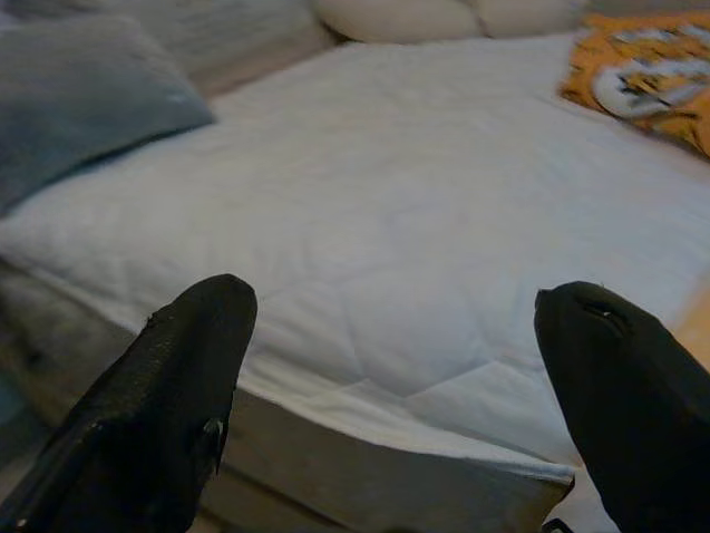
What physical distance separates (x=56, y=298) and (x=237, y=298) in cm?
54.3

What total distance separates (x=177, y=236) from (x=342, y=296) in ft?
0.737

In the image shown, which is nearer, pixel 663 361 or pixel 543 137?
pixel 663 361

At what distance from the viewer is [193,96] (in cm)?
87.0

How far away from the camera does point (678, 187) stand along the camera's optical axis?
1.423 ft

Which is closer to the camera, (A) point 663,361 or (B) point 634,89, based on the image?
(A) point 663,361

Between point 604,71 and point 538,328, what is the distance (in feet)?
2.184

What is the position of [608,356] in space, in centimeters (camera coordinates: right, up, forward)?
(4.1, -1.5, 7.4)

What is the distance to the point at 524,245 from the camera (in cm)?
39.6

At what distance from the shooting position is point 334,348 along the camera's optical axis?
36.5 centimetres

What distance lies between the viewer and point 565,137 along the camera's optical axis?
0.568 meters

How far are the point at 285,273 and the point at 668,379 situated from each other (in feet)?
1.228

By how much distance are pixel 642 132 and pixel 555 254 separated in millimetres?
288

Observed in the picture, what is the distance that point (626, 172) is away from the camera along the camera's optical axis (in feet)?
1.552

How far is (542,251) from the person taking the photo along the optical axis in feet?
1.265

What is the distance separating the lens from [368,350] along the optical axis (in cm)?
35.4

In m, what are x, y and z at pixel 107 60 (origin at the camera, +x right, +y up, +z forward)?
(-0.436, 0.363, 0.804)

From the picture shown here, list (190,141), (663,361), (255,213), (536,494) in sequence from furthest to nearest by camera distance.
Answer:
1. (190,141)
2. (255,213)
3. (536,494)
4. (663,361)

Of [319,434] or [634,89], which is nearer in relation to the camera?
[319,434]

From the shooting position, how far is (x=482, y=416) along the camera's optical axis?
0.307 metres

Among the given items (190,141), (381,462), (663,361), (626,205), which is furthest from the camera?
(190,141)

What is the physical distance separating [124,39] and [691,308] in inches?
37.11

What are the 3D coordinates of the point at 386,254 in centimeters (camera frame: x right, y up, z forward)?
(2.9, 1.0, 41.6)
